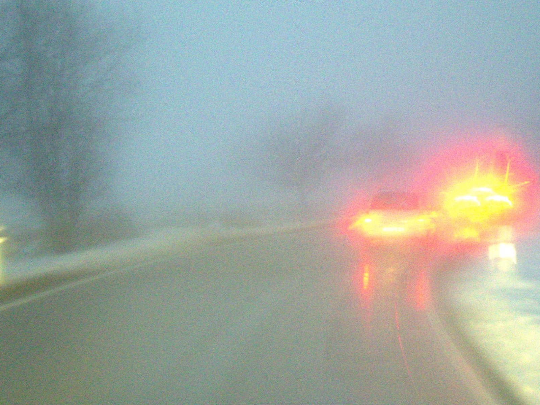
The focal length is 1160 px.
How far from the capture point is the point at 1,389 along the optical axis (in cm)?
820

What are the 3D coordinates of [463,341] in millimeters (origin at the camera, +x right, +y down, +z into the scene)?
(1923, 1377, 11496)

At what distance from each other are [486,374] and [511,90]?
265 inches

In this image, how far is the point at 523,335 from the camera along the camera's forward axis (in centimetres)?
1106

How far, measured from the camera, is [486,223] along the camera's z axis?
15.5 m

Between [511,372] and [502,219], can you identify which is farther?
[502,219]

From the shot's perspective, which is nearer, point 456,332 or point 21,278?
point 456,332

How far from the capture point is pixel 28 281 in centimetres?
1641

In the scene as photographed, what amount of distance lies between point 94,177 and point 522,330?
17.6m

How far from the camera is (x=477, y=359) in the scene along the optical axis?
10305 millimetres

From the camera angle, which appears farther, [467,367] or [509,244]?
[509,244]

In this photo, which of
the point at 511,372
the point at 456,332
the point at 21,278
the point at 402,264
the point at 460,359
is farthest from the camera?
the point at 402,264

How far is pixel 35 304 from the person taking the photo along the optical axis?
14136mm

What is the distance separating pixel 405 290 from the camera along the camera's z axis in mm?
26487

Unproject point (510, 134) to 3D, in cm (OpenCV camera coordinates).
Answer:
(319, -89, 1528)

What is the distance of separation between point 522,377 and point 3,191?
8.94 metres

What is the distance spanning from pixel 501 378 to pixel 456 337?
2.41 metres

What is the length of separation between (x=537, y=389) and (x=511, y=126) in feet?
23.1

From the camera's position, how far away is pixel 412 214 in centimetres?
2656

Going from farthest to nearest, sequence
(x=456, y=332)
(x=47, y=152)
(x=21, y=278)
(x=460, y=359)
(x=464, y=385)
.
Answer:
(x=47, y=152), (x=21, y=278), (x=456, y=332), (x=460, y=359), (x=464, y=385)

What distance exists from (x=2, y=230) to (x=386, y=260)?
1239 centimetres

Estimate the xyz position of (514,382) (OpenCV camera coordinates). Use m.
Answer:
(1.96, 1.43, 9.23)

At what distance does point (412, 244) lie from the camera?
2652cm
